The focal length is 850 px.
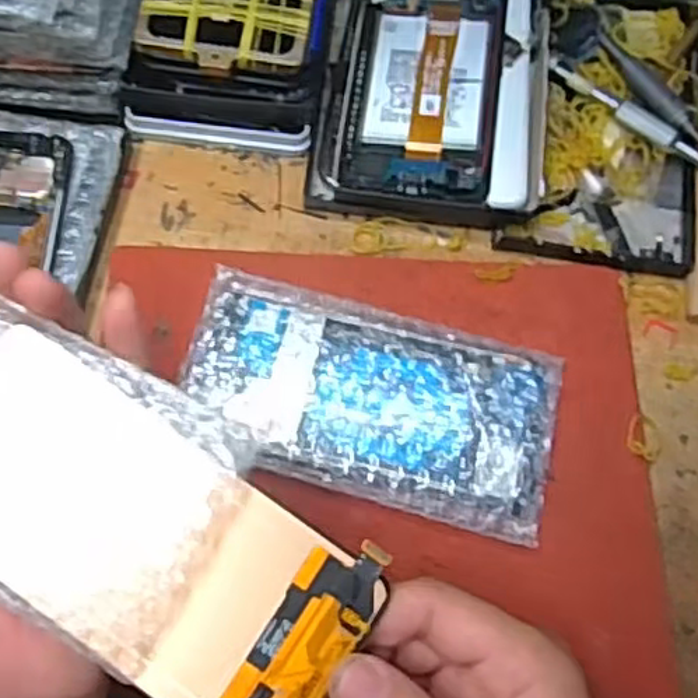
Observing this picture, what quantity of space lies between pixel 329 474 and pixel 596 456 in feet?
0.39

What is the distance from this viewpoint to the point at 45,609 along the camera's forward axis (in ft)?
0.87

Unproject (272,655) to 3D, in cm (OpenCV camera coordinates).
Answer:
(-2.5, 9.6, 27.2)

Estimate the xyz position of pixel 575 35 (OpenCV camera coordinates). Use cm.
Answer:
(12.2, -16.9, 45.3)

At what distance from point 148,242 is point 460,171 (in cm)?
15.7

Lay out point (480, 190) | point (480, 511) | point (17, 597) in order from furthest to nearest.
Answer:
point (480, 190) → point (480, 511) → point (17, 597)

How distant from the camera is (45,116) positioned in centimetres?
42.3

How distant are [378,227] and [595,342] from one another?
118 millimetres

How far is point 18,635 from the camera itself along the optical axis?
0.872 feet

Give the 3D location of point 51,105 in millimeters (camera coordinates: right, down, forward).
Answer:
(-155, -126, 423)

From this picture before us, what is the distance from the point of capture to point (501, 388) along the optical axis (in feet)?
1.25

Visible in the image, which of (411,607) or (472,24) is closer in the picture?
(411,607)

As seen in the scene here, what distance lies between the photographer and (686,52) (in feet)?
1.49

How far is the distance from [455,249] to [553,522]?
138 millimetres

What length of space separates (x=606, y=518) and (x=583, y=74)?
23.1cm

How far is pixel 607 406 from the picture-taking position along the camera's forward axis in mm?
396

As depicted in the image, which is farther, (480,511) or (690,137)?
(690,137)

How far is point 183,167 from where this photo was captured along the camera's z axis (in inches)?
17.01

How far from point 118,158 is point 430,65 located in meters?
0.16

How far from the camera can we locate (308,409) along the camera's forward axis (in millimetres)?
373

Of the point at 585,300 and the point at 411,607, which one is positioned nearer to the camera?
the point at 411,607

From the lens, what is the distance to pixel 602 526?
14.80 inches

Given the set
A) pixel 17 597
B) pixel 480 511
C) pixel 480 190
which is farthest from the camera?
pixel 480 190
